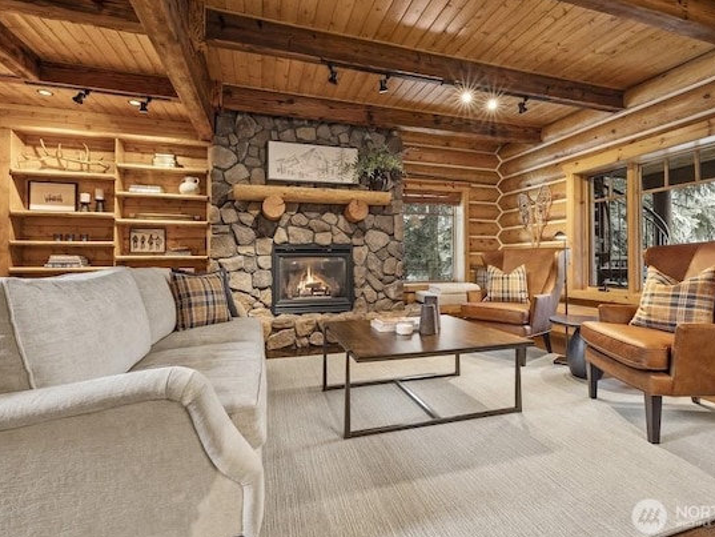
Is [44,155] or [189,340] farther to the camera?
[44,155]

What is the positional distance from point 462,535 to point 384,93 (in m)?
4.10

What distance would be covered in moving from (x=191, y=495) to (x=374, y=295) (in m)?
3.94

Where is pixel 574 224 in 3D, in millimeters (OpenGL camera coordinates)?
(2689, 541, -4586)

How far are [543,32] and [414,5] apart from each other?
3.68 ft

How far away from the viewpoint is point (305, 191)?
14.7ft

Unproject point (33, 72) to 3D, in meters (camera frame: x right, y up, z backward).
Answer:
(-2.81, 1.70, -3.55)

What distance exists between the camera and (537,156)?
522cm

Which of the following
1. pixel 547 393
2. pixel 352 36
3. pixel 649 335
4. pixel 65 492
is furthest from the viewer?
pixel 352 36

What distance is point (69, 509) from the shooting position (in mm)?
982

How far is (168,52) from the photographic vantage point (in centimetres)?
254

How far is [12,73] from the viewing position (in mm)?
3663

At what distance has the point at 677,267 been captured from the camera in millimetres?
2529

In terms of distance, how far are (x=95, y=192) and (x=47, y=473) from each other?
460cm

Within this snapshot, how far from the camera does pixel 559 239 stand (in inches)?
180

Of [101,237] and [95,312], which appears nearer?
[95,312]

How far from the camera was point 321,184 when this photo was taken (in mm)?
4783

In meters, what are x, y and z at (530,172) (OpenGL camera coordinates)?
(2.50, 1.37, -5.38)

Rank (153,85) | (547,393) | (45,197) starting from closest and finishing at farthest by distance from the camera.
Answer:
(547,393) → (153,85) → (45,197)

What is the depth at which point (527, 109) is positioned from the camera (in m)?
4.54

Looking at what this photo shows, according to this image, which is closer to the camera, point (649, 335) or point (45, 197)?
point (649, 335)

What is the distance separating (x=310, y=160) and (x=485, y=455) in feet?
12.6

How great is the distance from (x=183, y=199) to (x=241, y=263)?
1.16 metres
